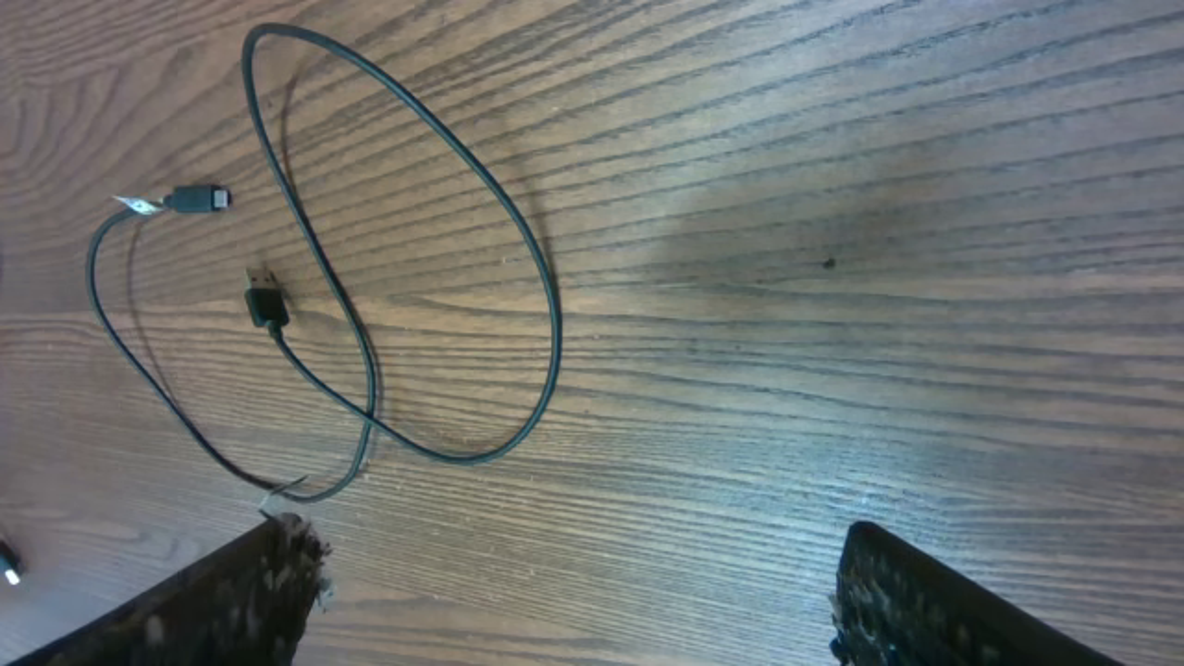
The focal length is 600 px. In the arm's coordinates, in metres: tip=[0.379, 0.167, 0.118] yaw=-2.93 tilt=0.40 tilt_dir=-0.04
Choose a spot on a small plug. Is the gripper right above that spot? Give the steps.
Small plug: pixel (265, 296)
Going straight down, the gripper lands at: (730, 322)
Error right in the picture ≈ -0.213 m
Error up in the picture ≈ -0.012 m (as if seen from straight overhead; perspective puts the point's pixel above the landing spot)
Picture right, in the arm's axes = (cos(yaw), sin(yaw)) = (cos(-2.93), sin(-2.93)) = (-0.978, -0.210)
Picture up, in the arm's axes = (-sin(yaw), cos(yaw)) = (0.210, -0.978)
Move = error right × picture right + error up × picture up = -0.213 × (-0.978, -0.210) + (-0.012) × (0.210, -0.978) = (0.206, 0.056) m
Target = tip + move = (0.379, 0.167) + (0.206, 0.056) = (0.585, 0.223) m
Length of the move = √(0.206² + 0.056²) = 0.213 m
Lined up (within 0.02 m)? 0.213 ≥ 0.02, so no
